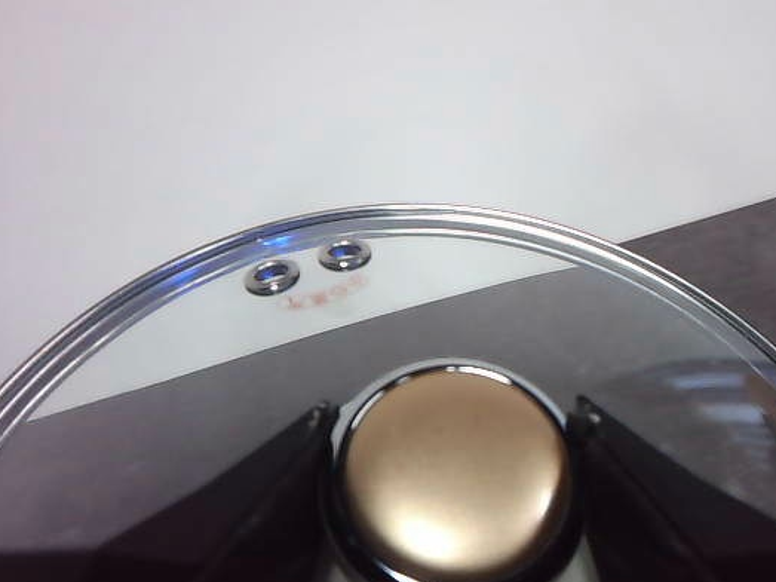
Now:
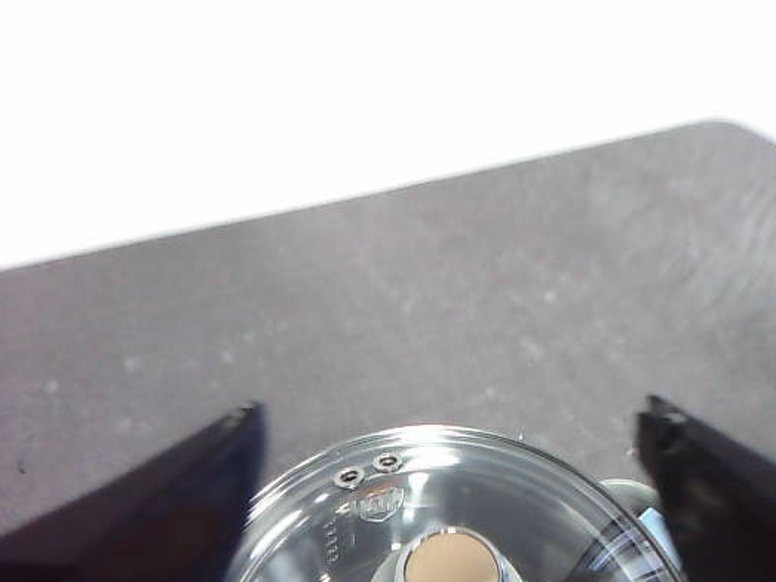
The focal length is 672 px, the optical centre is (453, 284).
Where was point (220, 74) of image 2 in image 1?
[418, 183]
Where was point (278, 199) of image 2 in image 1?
[465, 279]
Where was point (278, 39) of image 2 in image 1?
[462, 149]
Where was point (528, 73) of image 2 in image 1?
[685, 146]
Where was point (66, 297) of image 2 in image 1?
[309, 370]
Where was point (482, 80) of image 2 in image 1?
[641, 158]
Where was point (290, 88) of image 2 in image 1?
[473, 186]
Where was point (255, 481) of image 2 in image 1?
on the gripper
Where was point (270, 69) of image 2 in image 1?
[457, 173]
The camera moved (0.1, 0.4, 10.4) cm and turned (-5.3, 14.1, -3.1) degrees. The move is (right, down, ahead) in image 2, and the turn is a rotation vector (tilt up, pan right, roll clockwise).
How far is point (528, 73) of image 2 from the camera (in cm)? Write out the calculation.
Same point in image 1: (685, 146)
Lens distortion: small
Without the rotation = (685, 146) rotated by (5.3, -14.1, 3.1) degrees = (523, 97)
Shift in y = 97 - 73 = 24 px
Pixels from centre = 97 - 284 = -187 px
Depth = (focal length * move down - pixels from centre * move ahead) / shift = (672 * 0.4 - (-187) * 10.4) / 24 = (268.8 - (-1944.8)) / 24 = 2213.6 / 24 = 92.2 cm
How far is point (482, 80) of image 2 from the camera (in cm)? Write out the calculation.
Same point in image 1: (641, 158)
Lens distortion: small
Without the rotation = (641, 158) rotated by (5.3, -14.1, 3.1) degrees = (481, 104)
Shift in y = 104 - 80 = 24 px
Pixels from centre = 104 - 284 = -180 px
Depth = (focal length * move down - pixels from centre * move ahead) / shift = (672 * 0.4 - (-180) * 10.4) / 24 = (268.8 - (-1872)) / 24 = 2140.8 / 24 = 89.2 cm
